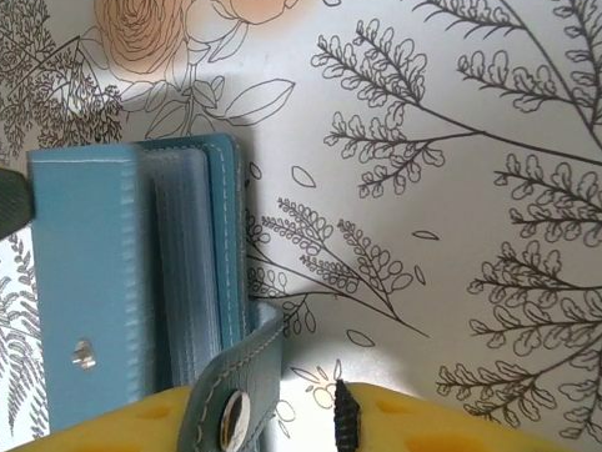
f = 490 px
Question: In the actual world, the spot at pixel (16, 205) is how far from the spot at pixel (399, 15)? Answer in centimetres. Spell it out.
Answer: Eleven centimetres.

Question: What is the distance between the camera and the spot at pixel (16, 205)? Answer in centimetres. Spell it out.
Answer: Thirteen centimetres.

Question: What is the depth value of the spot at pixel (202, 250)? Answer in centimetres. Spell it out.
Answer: Eleven centimetres.

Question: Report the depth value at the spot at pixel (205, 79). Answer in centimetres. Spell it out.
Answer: Twelve centimetres.

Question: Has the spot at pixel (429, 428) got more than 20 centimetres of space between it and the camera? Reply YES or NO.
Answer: NO.

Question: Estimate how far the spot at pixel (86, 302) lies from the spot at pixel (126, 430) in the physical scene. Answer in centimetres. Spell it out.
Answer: Five centimetres.

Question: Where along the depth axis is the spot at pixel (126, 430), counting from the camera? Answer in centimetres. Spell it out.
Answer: Seven centimetres.

